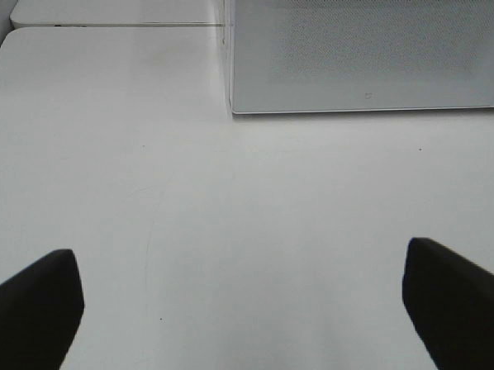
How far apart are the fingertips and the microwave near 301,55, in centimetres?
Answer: 39.7 centimetres
